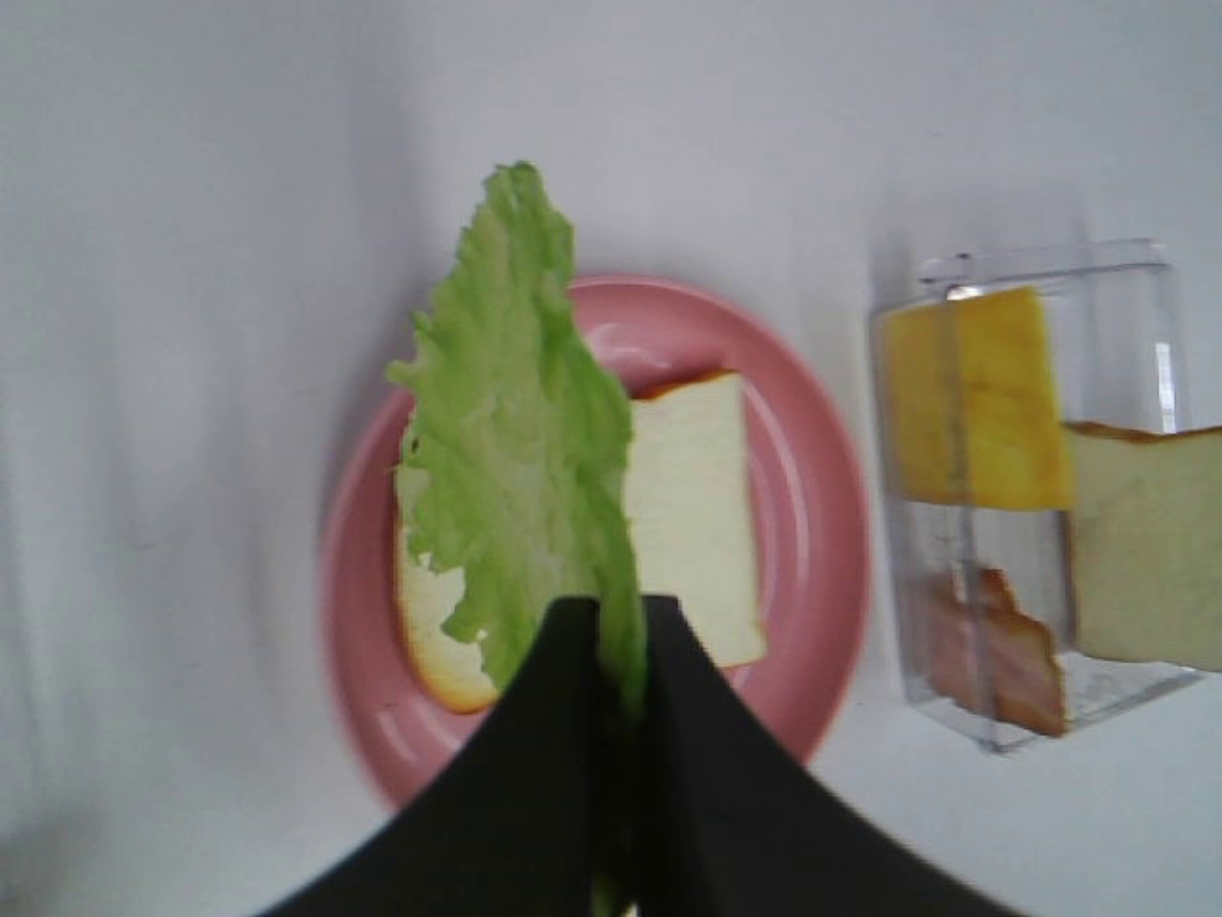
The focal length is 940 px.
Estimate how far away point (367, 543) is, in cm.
29.7
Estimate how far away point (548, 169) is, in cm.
34.6
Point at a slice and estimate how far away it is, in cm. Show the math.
Location: (1148, 514)
Edges: (1144, 432), (1144, 660)
Size in the image = 660 - 432 = 228 px
Actual size: about 10.1 cm
Distance from the camera = focal length * actual size / size in the image = 940 * 10.1 / 228 = 41.6 cm
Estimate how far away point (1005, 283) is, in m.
0.373
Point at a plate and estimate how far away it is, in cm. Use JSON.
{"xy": [652, 329], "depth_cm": 34.4}
